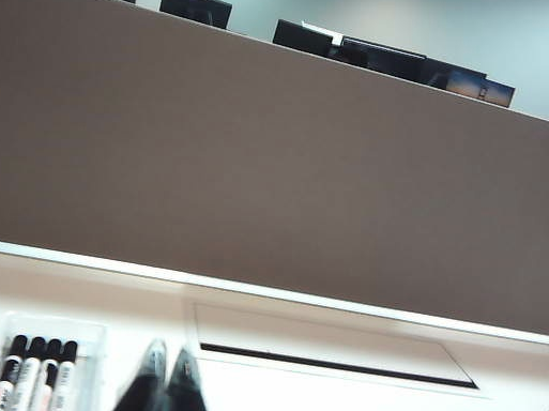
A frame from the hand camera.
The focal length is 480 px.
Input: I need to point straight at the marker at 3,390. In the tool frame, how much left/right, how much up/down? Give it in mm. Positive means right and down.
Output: (-168, 272)
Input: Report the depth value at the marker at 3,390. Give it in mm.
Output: 403
